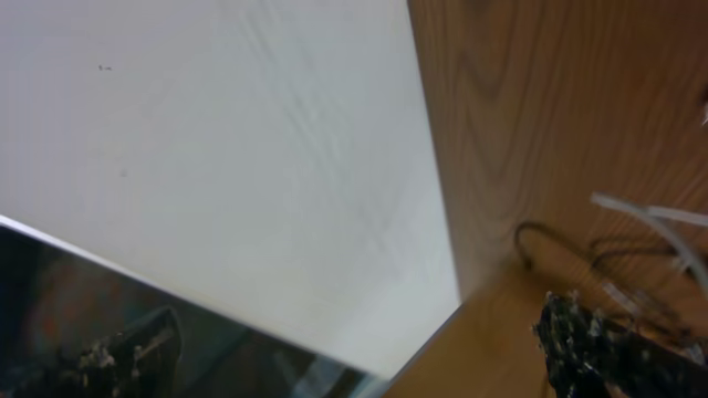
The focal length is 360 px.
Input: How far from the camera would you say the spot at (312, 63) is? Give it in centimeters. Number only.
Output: 32.5
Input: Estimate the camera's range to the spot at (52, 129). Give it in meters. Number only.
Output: 0.232
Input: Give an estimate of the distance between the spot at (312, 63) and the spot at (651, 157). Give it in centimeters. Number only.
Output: 28.0
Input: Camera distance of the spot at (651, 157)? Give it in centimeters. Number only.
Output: 26.4
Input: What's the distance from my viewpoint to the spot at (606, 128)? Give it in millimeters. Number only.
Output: 276
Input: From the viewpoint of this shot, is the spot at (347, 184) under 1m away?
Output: Yes.
